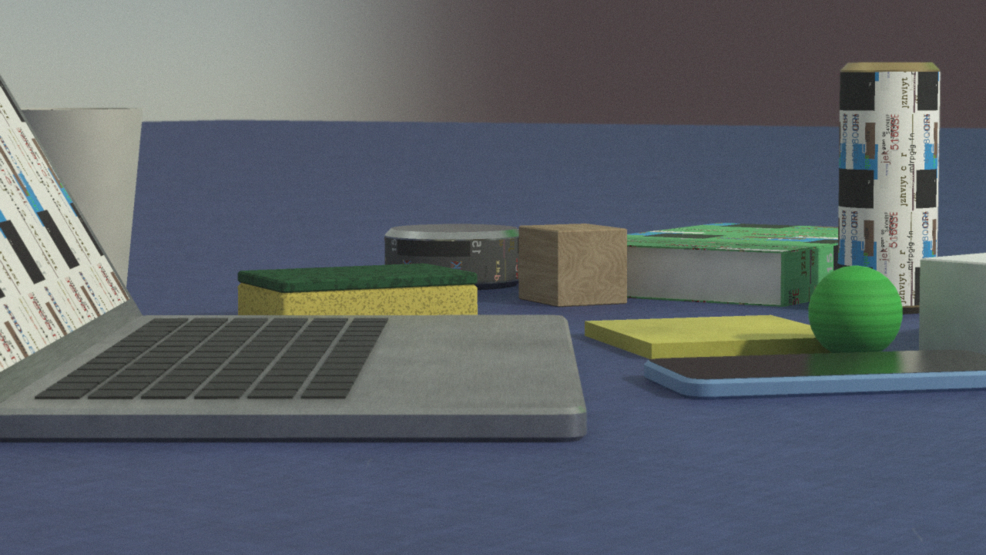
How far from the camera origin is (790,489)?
680 mm

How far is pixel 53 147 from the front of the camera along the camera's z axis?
113.8cm

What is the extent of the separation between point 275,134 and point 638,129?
103.4cm

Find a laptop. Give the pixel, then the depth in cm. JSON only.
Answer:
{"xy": [243, 364], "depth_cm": 88.1}

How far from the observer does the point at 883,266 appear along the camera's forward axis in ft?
3.873

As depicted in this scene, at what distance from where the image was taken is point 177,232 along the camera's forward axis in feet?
6.067

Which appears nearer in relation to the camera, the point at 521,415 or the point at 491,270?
the point at 521,415

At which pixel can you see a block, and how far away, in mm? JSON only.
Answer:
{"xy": [572, 264], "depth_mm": 1229}

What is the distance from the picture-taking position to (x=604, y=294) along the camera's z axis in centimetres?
123.9

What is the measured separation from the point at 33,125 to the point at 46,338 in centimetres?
27.8

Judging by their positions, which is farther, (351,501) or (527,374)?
(527,374)

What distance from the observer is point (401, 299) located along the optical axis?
113.3cm

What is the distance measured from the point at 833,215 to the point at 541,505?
1444mm

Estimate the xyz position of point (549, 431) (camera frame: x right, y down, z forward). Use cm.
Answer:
(2.0, 5.3, 76.6)

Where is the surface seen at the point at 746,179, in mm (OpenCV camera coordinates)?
(321, -123, 2805)

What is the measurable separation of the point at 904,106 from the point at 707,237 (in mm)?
196

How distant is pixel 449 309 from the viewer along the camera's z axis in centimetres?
114.5

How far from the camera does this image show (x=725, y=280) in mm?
1247

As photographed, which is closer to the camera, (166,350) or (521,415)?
(521,415)
